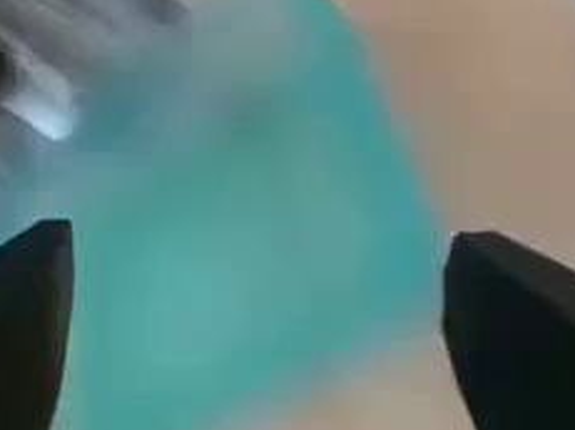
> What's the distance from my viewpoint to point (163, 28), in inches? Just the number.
18.7
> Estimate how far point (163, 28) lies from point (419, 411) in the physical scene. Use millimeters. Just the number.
269
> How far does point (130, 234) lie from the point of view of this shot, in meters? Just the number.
0.465
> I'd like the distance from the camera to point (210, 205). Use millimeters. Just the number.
431
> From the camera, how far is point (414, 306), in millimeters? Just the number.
337
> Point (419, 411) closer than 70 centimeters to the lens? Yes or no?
Yes.
